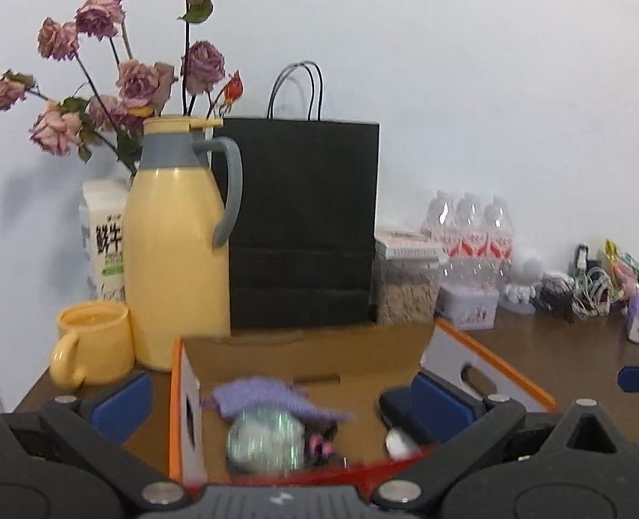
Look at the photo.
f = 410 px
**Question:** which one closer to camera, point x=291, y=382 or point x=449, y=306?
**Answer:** Depth-wise, of point x=291, y=382 and point x=449, y=306, the nearer is point x=291, y=382.

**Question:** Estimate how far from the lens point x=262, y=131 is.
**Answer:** Point x=262, y=131 sits 580 millimeters from the camera.

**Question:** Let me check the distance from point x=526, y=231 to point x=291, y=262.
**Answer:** The direct distance between point x=526, y=231 and point x=291, y=262 works out to 530 millimeters.

